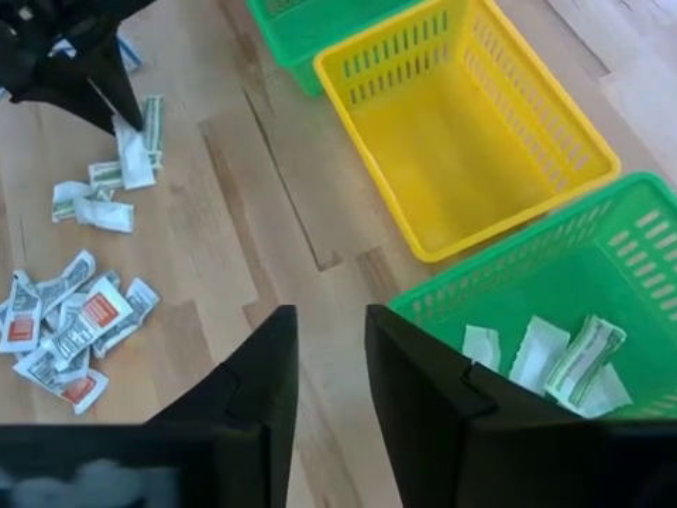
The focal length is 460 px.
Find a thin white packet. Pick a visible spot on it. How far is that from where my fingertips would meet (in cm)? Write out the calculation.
Where the fingertips would meet: pixel (342, 329), depth ≈ 10.9 cm
Thin white packet: pixel (20, 336), depth ≈ 33.1 cm
Forward = object depth - fingertip depth = 33.1 - 10.9 = 22.2 cm
Right of the fingertips ≈ -21.2 cm
Down from the fingertips ≈ 4.3 cm
Straight-line distance = √(forward² + right² + down²) = √(22.2² + (-21.2)² + 4.3²) = 31.0 cm
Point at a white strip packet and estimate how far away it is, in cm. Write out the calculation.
Pixel: (480, 337)
Opposite edges: (463, 344), (499, 352)
Size in pixels = √((499 - 463)² + (352 - 344)²) = 37 px
Physical size ≈ 2.0 cm
Distance = focal length × physical size / size in pixels = 460 × 2.0 / 37 = 24.9 cm
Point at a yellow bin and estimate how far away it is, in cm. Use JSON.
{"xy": [484, 148], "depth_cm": 30.5}
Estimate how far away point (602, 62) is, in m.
0.31
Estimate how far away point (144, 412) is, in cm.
30.1
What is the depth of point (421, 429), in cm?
7.3
